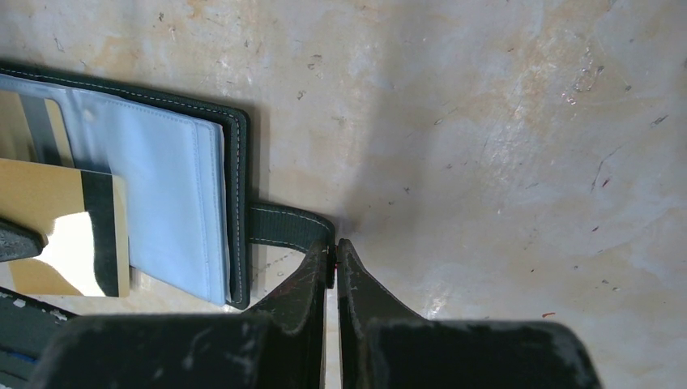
Does the camera see the spot at pixel (335, 142) at a greater distance than the spot at pixel (532, 373)? (Y/N)
Answer: Y
In terms of depth, which comes first from the camera: the spot at pixel (525, 81) or the spot at pixel (40, 191)?
Answer: spot at pixel (525, 81)
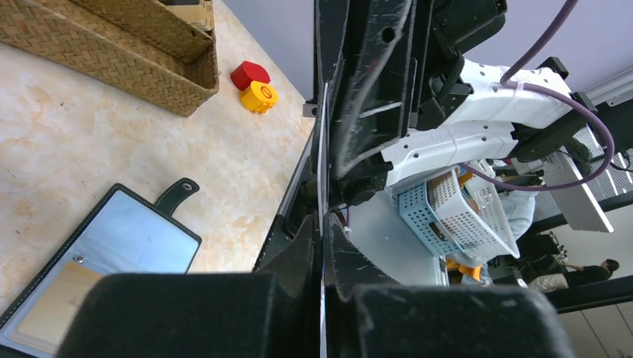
Does the camera see the spot at pixel (342, 192) at a greater distance than the spot at pixel (63, 78)? (Y/N)
Answer: Y
In terms of depth, which comes first from the camera: the spot at pixel (169, 271) or the spot at pixel (198, 35)?
Answer: spot at pixel (169, 271)
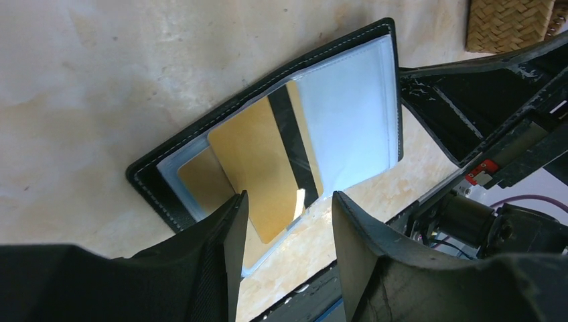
Does the camera see the spot at pixel (329, 303) at a greater distance than the spot at pixel (420, 286)? (Y/N)
Answer: Y
In terms of depth, which comes first from the camera: the spot at pixel (313, 111) or the spot at pixel (129, 250)?
Answer: spot at pixel (129, 250)
